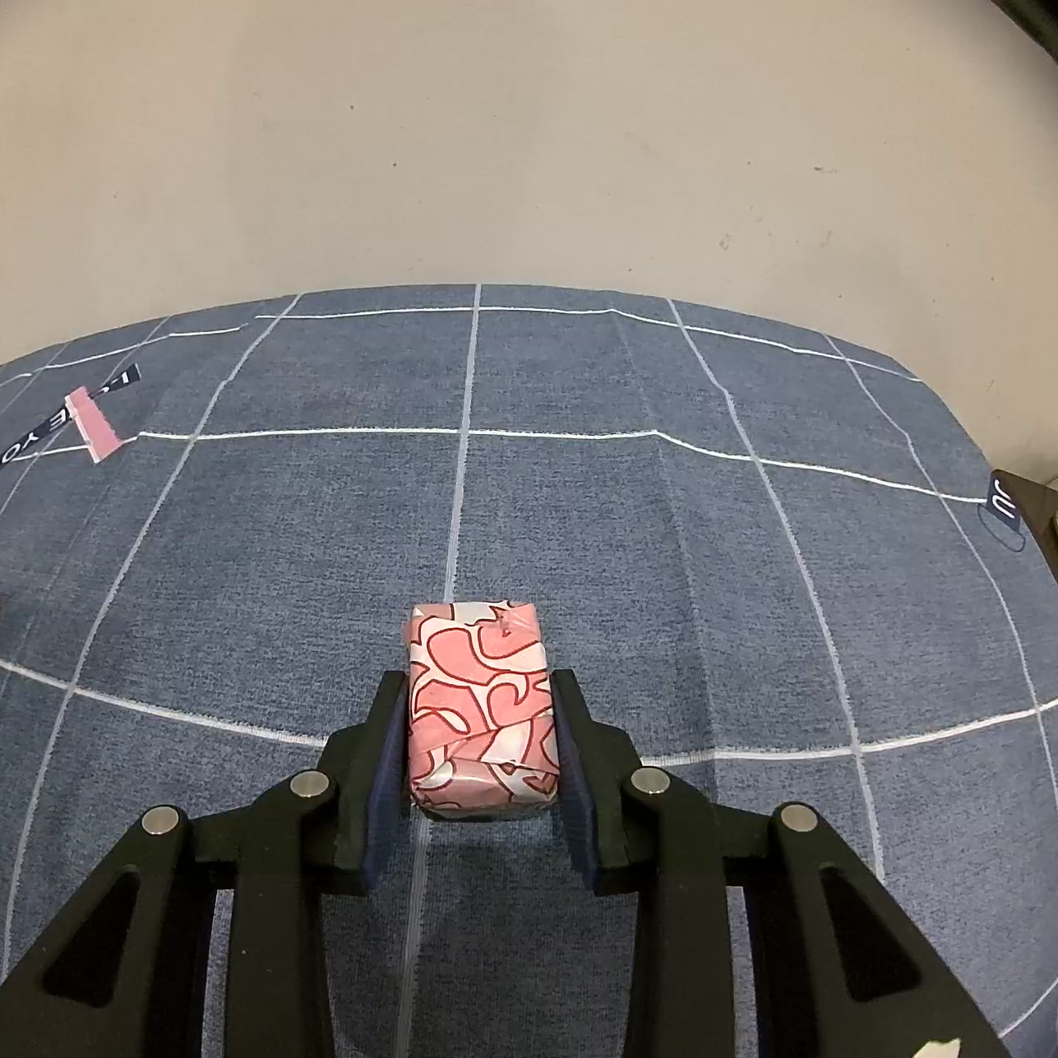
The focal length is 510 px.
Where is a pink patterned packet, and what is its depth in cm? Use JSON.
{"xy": [480, 691], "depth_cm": 10.3}
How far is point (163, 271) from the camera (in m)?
0.289
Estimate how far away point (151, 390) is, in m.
0.236
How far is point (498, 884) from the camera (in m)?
0.098
